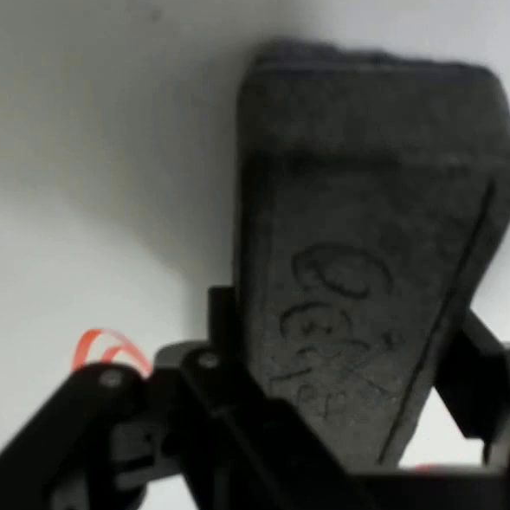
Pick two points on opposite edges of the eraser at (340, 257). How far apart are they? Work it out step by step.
Real size ~ 4.6 cm
Edge pixels: (235, 243), (482, 277)
Size in pixels = sqrt((482 - 235)**2 + (277 - 243)**2) = 249 px
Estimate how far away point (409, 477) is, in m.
0.095
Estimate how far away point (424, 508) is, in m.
0.088
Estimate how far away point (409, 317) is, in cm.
12.9
